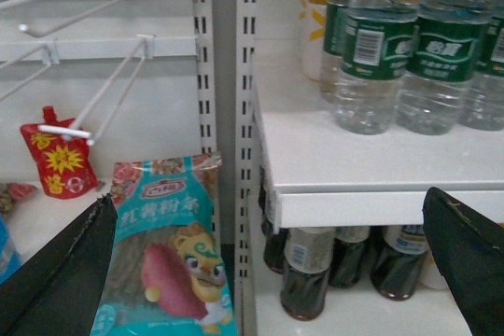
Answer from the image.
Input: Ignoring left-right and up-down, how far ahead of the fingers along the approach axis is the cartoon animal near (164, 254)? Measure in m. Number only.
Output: 0.270
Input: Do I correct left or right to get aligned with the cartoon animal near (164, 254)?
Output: left
